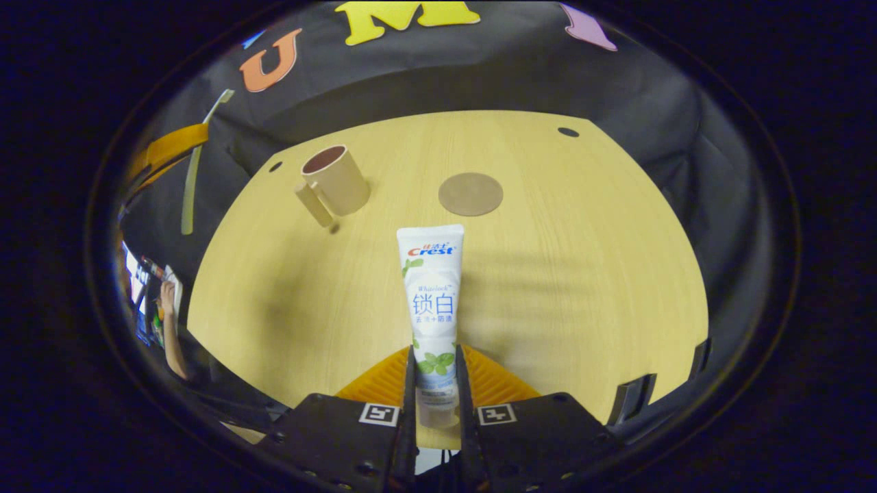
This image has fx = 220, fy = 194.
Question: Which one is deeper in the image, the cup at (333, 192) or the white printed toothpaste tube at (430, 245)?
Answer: The cup lies farther out.

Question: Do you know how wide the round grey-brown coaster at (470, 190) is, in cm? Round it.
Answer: About 9 cm across.

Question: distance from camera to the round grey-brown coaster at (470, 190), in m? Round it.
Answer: I'd say 0.29 m.

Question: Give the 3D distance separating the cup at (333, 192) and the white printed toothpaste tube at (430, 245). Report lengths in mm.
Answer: Around 206 mm, point to point.

